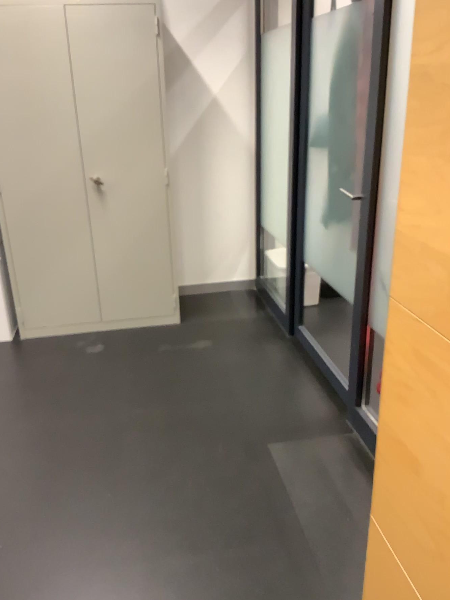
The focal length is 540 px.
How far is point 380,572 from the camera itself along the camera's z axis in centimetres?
120

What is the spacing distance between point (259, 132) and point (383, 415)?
119 inches

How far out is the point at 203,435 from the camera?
240 centimetres

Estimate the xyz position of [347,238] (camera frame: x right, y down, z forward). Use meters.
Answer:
(0.55, -0.28, 2.44)

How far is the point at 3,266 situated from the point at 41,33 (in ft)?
4.35

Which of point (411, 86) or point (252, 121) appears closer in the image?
point (411, 86)

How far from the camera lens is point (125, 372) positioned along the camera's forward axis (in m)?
2.93

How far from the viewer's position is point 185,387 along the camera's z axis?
9.11 feet

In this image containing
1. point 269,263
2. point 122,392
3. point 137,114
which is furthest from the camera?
point 269,263

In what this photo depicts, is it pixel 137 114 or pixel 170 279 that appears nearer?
pixel 137 114

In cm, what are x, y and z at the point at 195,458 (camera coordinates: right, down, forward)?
(-12, 65, 225)

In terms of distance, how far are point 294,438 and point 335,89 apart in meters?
1.55

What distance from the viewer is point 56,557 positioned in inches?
70.4

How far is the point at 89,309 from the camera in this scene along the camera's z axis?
3421 millimetres

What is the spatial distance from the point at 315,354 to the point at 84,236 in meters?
1.52

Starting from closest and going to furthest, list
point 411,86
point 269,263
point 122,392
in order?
point 411,86 → point 122,392 → point 269,263

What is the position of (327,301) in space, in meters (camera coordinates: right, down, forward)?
(0.70, 0.01, 3.69)

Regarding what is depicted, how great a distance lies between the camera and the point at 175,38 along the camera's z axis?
342 cm

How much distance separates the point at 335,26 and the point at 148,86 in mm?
1241

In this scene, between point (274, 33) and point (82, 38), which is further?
point (274, 33)

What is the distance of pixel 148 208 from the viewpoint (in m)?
3.25

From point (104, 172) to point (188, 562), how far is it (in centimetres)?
217

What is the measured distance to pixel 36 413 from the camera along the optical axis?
2.59 meters
